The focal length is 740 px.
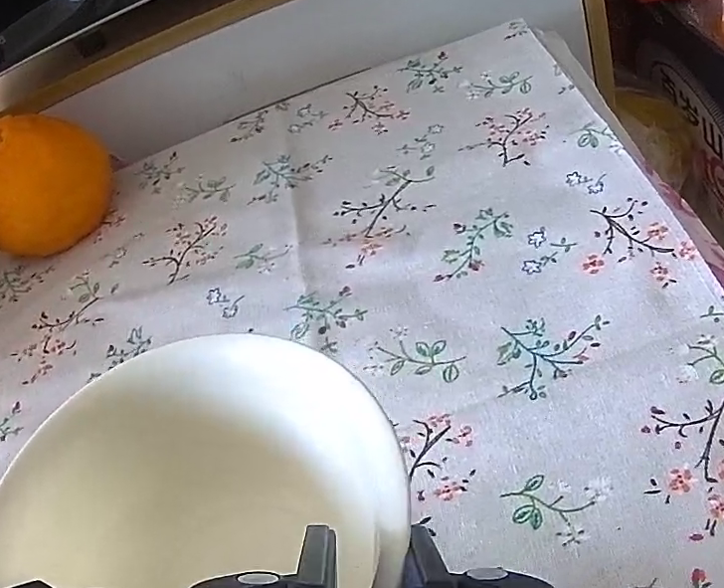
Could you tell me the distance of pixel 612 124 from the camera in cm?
41.1

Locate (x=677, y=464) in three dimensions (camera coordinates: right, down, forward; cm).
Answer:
(11.8, 6.2, 25.3)

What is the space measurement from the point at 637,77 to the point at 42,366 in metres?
0.631

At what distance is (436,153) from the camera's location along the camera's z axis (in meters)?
0.427

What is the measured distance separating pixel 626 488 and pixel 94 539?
7.38 inches

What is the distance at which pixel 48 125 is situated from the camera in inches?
17.71

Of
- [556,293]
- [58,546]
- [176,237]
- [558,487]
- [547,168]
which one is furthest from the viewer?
[176,237]

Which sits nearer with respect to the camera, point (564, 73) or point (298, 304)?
point (298, 304)

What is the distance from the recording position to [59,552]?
0.160 m

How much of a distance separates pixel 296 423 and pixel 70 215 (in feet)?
1.154

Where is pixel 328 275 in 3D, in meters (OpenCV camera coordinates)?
(-0.017, -0.010, 0.381)

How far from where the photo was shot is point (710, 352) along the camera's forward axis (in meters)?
0.278

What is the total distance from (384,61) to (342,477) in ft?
1.417

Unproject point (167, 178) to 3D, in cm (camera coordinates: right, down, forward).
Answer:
(-13.4, -8.1, 49.8)

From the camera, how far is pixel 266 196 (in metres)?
0.446

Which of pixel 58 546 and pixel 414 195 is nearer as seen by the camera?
pixel 58 546

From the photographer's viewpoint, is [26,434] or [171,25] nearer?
[26,434]

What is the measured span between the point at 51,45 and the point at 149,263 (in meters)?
0.165

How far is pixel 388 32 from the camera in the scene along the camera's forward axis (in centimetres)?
51.7

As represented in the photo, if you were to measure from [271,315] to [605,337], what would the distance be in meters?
0.165

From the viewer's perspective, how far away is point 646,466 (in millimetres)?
258

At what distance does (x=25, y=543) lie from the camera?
15.7cm

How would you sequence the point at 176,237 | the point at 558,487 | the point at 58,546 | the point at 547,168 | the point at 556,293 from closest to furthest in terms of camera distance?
the point at 58,546 → the point at 558,487 → the point at 556,293 → the point at 547,168 → the point at 176,237
